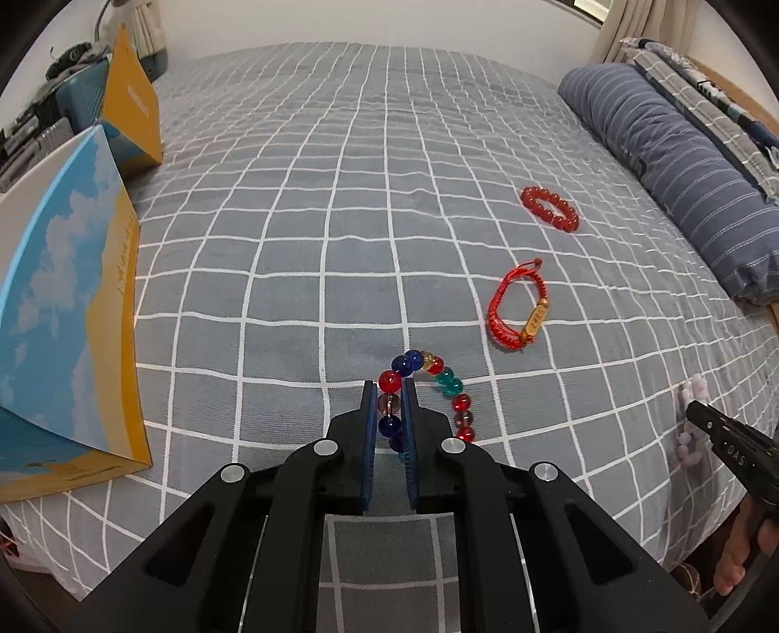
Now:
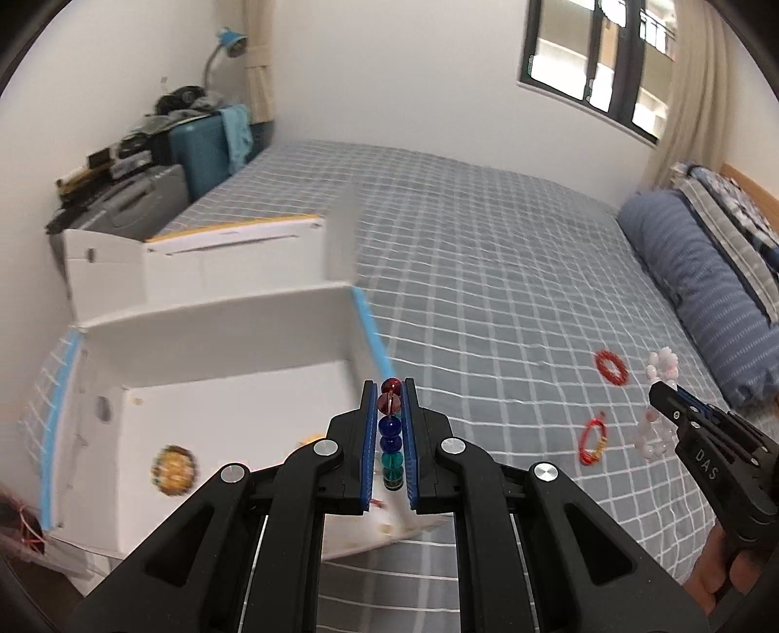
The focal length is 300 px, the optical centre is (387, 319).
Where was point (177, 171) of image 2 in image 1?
[62, 124]
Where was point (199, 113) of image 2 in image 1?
[85, 65]
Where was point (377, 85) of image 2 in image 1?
out of view
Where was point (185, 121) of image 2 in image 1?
[70, 77]
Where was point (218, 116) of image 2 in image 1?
[104, 61]
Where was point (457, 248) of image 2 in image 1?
[330, 103]
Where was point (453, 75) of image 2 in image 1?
out of view
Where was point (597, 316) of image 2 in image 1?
[526, 158]
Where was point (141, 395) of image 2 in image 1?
out of view
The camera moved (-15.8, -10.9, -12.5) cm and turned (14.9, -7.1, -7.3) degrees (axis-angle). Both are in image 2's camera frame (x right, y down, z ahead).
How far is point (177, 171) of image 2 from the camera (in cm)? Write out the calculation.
Same point in image 1: (62, 124)
Lens distortion: too large to triangulate
Depth by eye ~ 65.6 cm
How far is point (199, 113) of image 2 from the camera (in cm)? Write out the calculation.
Same point in image 1: (85, 65)
Lens distortion: too large to triangulate
Depth by eye ~ 69.0 cm
